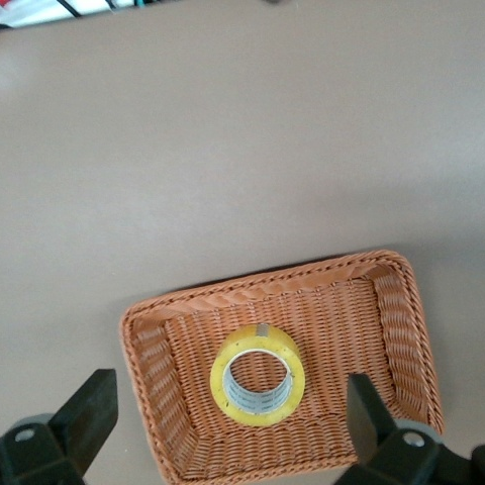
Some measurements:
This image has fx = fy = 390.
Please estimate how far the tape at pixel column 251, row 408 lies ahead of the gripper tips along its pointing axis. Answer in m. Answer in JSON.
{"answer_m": 0.298}
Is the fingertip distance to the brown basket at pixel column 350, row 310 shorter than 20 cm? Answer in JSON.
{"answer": false}
